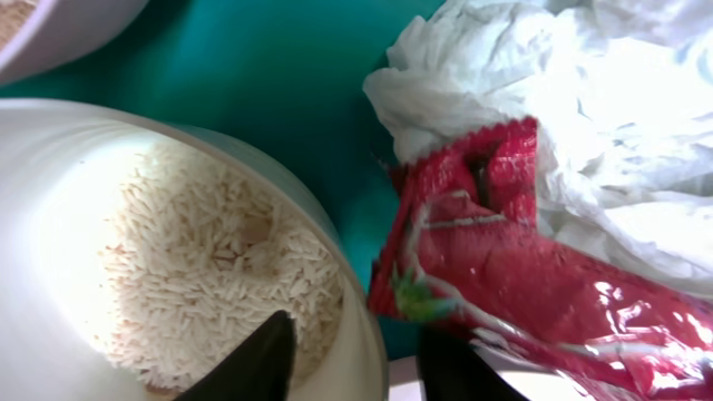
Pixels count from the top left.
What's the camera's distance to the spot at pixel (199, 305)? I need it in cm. It's 9.9 centimeters away.
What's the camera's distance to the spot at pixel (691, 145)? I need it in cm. It's 7.5 centimeters away.
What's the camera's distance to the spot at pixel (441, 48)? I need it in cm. It's 7.4 centimeters away.
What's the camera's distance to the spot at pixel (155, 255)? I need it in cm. It's 9.8 centimeters away.
